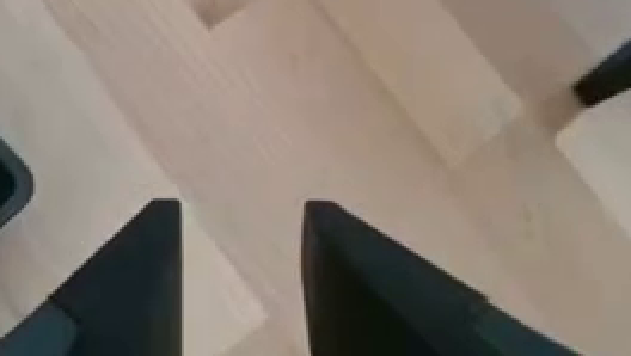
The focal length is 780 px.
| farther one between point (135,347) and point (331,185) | point (331,185) |
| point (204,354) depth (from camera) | 27.0 cm |
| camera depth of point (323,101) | 31.0 cm |
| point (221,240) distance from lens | 28.2 cm |
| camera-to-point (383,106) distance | 31.9 cm |
